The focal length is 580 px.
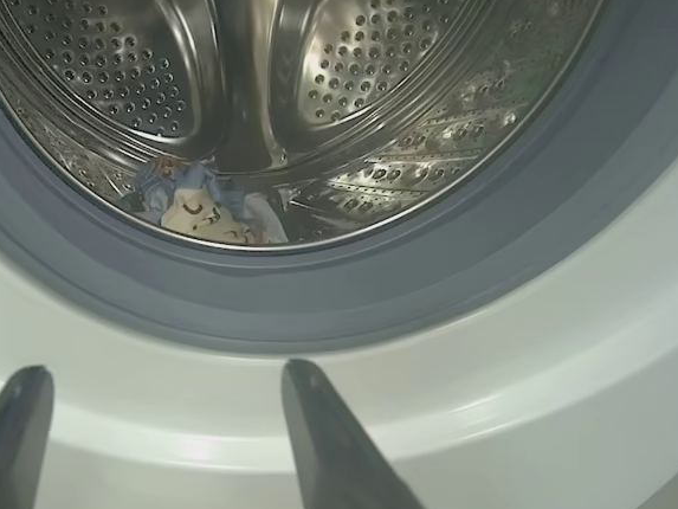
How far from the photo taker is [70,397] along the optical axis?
28.5 cm

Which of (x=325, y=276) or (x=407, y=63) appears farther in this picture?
(x=407, y=63)

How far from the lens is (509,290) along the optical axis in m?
0.31

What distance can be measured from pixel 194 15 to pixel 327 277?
0.29 metres

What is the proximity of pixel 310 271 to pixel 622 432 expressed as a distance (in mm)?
204

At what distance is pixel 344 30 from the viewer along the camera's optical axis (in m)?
0.52

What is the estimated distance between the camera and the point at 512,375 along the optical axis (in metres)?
0.34

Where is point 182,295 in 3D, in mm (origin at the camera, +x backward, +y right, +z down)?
(-274, -74, 20)

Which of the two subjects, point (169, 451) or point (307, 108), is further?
point (307, 108)

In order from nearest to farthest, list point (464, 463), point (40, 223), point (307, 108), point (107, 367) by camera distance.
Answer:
1. point (40, 223)
2. point (107, 367)
3. point (464, 463)
4. point (307, 108)

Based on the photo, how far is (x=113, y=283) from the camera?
0.25 metres

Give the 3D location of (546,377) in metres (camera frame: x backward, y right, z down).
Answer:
(-0.340, 0.104, 0.064)

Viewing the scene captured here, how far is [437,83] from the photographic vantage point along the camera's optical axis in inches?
22.29

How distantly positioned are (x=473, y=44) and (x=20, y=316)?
44.7 cm

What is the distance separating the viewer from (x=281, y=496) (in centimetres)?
35.3

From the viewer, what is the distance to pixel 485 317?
0.32 meters

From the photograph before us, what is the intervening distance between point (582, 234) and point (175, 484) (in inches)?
9.59

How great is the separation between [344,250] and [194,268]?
3.17 inches

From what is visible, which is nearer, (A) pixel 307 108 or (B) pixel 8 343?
(B) pixel 8 343

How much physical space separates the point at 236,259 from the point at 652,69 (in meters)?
0.19

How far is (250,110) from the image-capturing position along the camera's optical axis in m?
0.53

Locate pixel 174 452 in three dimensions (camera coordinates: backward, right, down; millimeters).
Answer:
(-316, -90, 112)

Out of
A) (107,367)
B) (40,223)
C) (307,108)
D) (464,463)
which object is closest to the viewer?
(40,223)
